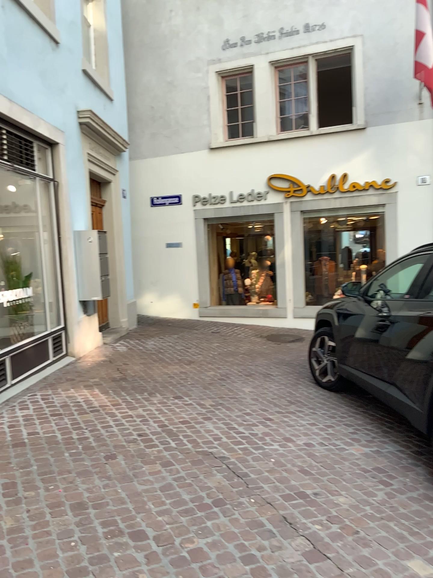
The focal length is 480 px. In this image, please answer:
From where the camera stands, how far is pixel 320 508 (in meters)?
2.69

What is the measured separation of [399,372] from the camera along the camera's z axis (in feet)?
12.4

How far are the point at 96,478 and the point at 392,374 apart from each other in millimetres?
2384

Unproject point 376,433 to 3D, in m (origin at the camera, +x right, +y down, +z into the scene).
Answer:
(1.33, 1.22, 4.00)

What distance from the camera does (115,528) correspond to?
2385mm

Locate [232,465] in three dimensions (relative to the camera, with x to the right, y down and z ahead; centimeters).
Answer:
(10, 118, 318)

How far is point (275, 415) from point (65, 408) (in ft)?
6.03

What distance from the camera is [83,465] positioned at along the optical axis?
306cm

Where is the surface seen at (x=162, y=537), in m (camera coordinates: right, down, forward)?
(-0.27, 1.21, 2.32)

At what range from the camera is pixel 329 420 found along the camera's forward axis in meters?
4.24

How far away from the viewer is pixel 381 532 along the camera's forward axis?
2479 mm

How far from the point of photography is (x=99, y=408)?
4168 millimetres

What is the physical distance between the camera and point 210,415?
13.7 ft

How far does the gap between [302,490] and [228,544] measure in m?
0.76

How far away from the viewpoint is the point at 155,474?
9.78 feet
